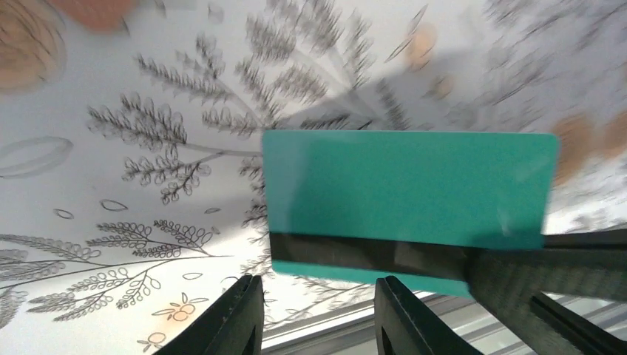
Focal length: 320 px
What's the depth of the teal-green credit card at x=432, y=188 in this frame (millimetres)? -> 101 millimetres
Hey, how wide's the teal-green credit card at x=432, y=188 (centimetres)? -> 4 centimetres
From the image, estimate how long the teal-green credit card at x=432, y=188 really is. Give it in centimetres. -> 9 centimetres
